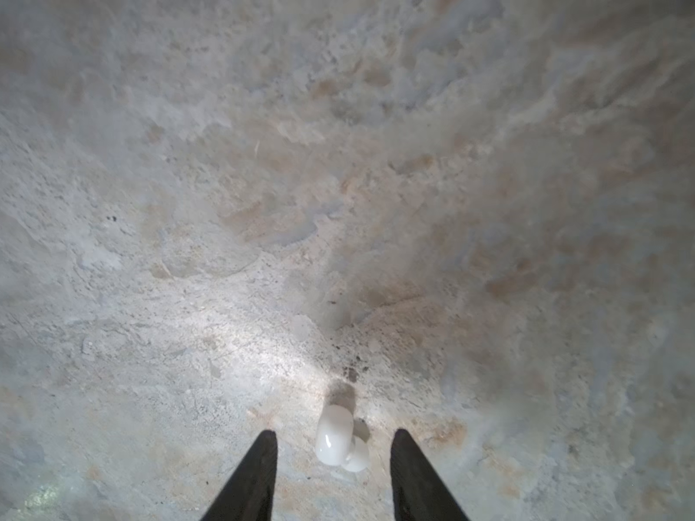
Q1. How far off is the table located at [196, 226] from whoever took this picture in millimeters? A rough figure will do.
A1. 113 mm.

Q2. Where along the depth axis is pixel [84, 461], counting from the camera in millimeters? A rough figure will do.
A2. 135 mm.

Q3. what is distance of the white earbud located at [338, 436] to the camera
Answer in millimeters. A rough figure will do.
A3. 107 mm.

